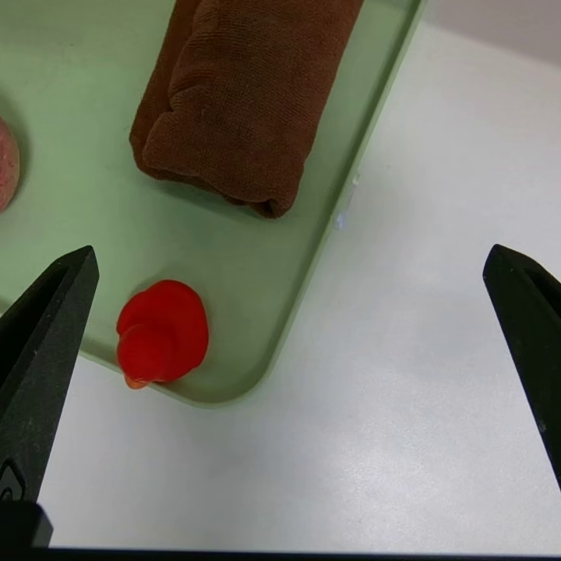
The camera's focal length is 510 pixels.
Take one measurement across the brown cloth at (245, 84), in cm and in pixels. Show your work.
Real size ≈ 8.4 cm
Edges: (159, 55), (322, 111)
Apparent size = √((322 - 159)² + (111 - 55)²) = 172 px
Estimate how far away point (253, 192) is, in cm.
22.4
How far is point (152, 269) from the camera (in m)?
0.268
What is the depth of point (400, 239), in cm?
25.8
